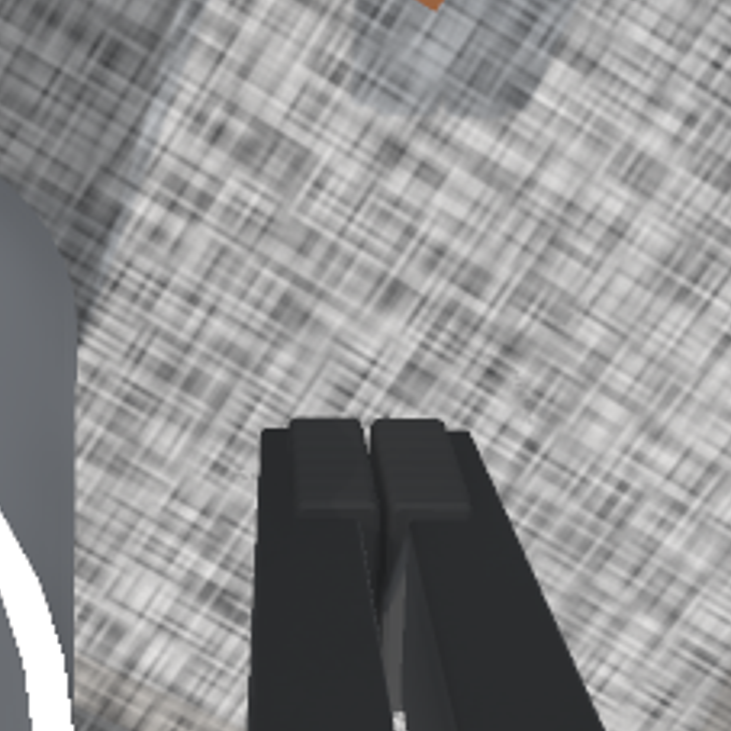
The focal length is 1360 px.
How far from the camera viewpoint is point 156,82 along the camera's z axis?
176 millimetres

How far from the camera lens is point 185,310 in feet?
0.619

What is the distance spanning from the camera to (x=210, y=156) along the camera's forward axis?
0.592 feet

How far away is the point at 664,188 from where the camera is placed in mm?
187

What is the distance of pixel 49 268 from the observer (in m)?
0.170

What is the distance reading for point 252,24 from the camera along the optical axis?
0.174 m

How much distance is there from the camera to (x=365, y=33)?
176mm
